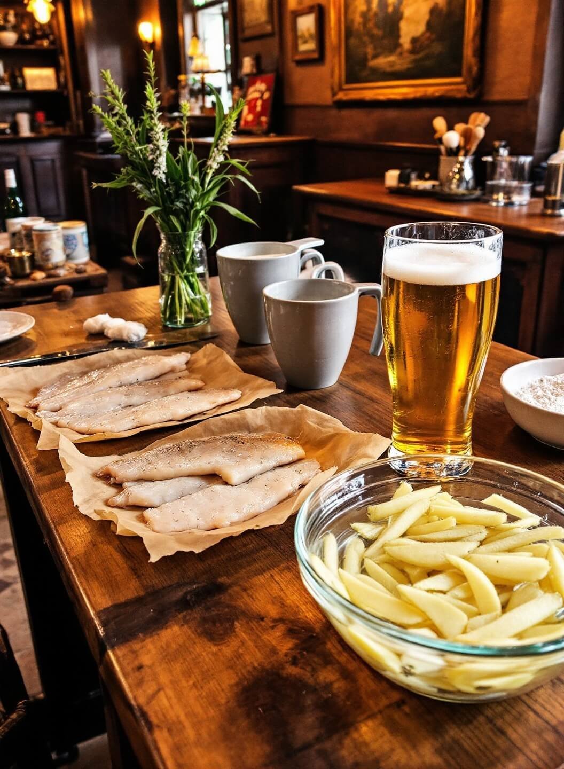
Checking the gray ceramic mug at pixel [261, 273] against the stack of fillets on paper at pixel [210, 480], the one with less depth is the stack of fillets on paper.
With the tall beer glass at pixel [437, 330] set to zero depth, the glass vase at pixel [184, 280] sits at 0.401 meters.
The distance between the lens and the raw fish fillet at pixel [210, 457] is 0.818 meters.
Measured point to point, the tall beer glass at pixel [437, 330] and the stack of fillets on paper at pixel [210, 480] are 0.220 meters apart.
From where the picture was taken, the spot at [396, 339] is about 0.833 meters away.
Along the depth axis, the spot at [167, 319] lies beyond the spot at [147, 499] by 0.454 meters.
